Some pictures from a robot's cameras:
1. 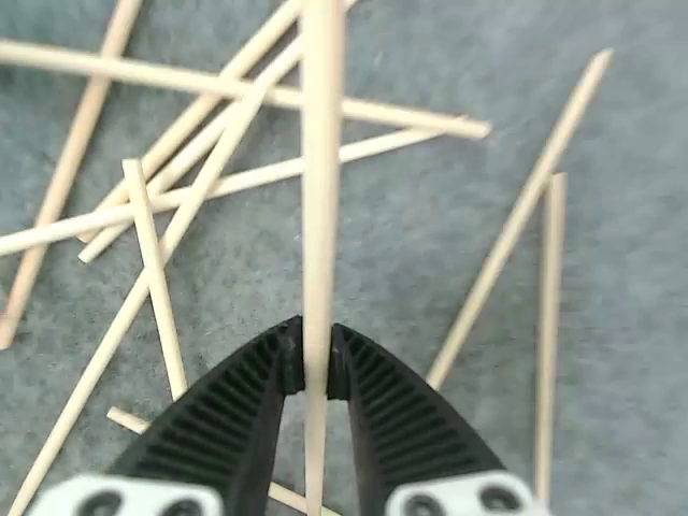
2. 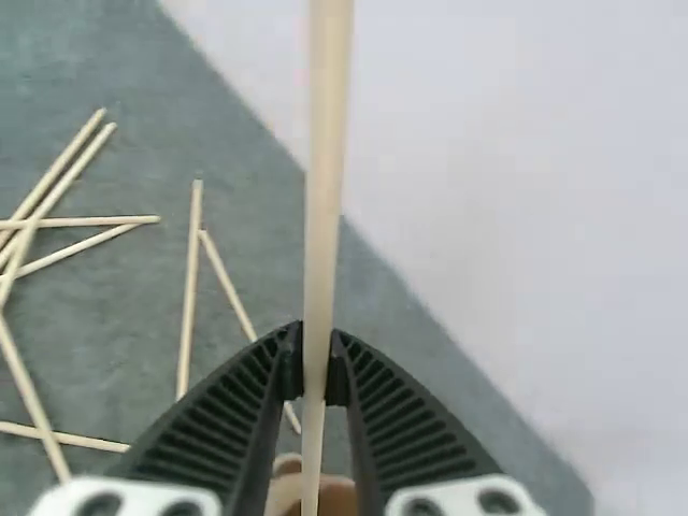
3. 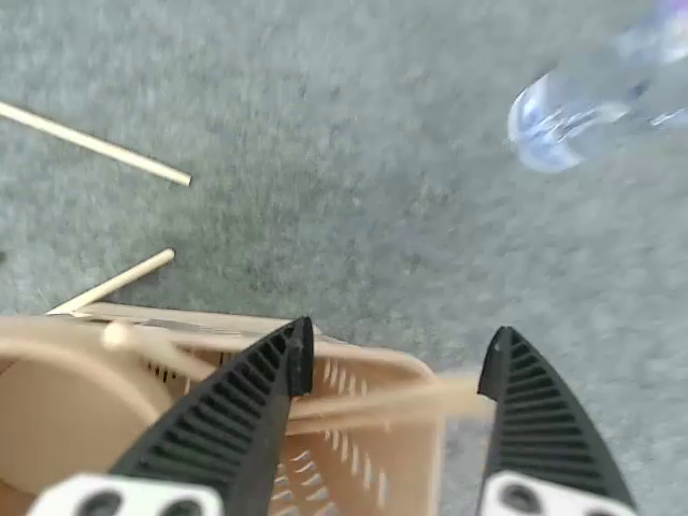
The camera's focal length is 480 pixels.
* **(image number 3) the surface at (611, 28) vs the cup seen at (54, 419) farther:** surface at (611, 28)
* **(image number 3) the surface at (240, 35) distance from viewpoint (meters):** 0.298
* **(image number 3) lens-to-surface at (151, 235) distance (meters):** 0.278
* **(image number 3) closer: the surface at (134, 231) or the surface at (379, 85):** surface at (134, 231)
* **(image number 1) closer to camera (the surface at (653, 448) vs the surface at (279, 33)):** surface at (279, 33)
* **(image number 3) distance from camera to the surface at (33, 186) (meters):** 0.264
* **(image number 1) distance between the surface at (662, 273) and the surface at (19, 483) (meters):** 0.288
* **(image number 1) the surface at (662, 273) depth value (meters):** 0.224
